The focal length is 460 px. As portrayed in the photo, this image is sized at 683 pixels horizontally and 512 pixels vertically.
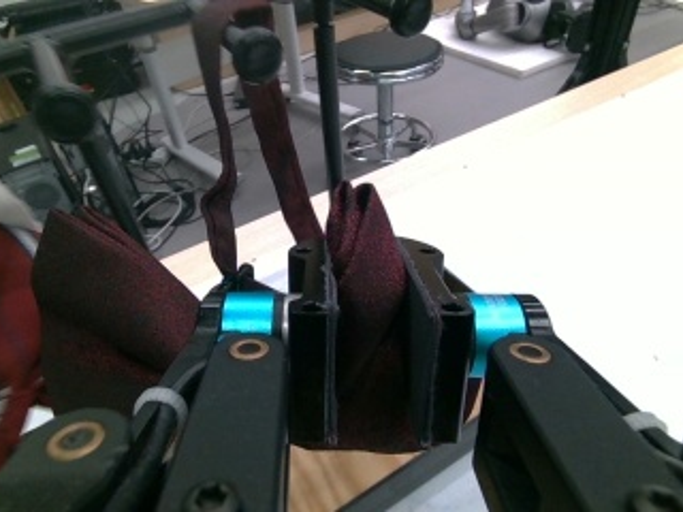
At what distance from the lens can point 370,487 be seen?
185mm

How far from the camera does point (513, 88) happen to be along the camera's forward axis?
1973mm

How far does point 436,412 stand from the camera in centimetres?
8.0

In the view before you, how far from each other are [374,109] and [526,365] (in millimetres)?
1890

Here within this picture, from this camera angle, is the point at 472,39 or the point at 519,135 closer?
the point at 519,135

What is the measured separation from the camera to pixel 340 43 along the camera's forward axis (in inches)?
52.69

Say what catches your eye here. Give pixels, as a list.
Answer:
- dark red tie [366, 278]

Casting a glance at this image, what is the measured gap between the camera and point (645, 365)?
0.25 metres

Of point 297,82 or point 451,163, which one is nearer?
point 451,163

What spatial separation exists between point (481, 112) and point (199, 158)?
3.608 feet

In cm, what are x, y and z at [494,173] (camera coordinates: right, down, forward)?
(12.6, -6.8, 39.1)

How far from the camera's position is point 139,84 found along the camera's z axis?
2377mm

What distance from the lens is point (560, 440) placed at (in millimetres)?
52

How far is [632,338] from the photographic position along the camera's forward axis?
261 millimetres

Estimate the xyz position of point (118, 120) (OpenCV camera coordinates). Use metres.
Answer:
(-1.052, -0.639, 2.119)

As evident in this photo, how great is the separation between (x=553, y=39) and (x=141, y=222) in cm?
196.3

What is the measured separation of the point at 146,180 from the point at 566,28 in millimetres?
1925

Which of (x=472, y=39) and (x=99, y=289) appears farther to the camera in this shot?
(x=472, y=39)
